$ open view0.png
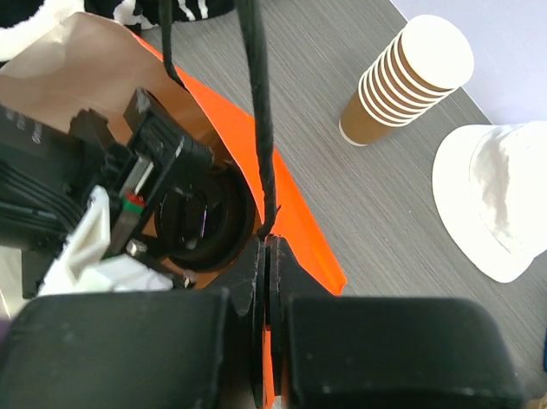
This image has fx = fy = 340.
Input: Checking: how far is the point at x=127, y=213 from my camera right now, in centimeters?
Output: 13.4
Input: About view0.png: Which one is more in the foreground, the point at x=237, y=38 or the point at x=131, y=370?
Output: point at x=131, y=370
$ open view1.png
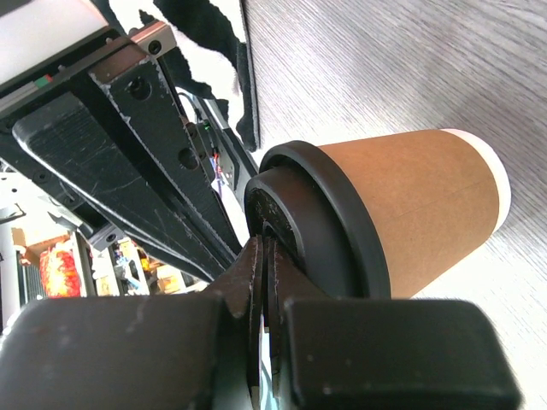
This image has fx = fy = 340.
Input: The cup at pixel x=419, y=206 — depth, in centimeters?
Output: 12.1
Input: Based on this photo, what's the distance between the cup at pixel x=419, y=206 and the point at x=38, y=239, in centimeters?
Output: 400.6
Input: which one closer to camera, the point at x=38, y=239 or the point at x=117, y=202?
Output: point at x=117, y=202
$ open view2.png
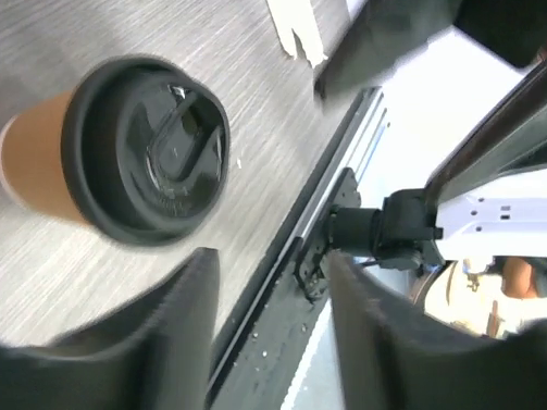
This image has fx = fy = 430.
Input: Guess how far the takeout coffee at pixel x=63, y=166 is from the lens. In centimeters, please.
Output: 16.7
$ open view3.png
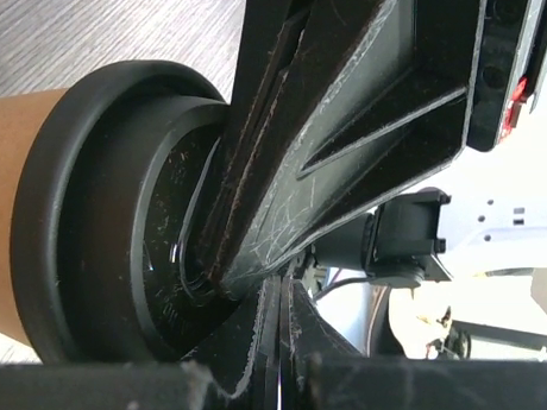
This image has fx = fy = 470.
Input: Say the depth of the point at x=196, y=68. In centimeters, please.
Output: 29.3
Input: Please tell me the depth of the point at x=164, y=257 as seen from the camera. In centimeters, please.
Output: 10.6
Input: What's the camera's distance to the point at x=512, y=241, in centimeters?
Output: 37.8
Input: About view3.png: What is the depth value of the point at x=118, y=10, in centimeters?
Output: 22.8
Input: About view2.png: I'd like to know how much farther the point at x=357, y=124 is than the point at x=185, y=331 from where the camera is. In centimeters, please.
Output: 56.0
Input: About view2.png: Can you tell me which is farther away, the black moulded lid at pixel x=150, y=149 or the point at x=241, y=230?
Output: point at x=241, y=230
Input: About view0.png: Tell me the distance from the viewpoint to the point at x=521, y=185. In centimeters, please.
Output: 43.8
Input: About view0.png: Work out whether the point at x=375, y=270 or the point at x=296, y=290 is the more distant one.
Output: point at x=375, y=270
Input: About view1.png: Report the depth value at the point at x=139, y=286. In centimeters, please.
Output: 326.3
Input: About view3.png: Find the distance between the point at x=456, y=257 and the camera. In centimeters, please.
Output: 40.2
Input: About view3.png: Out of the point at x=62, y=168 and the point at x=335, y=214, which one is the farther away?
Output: point at x=335, y=214
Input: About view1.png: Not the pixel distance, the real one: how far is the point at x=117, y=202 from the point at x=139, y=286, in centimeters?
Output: 347.9
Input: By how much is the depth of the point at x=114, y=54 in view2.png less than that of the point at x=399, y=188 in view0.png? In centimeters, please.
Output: 23.1
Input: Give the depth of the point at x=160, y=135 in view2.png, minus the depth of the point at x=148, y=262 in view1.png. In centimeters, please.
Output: -316.6
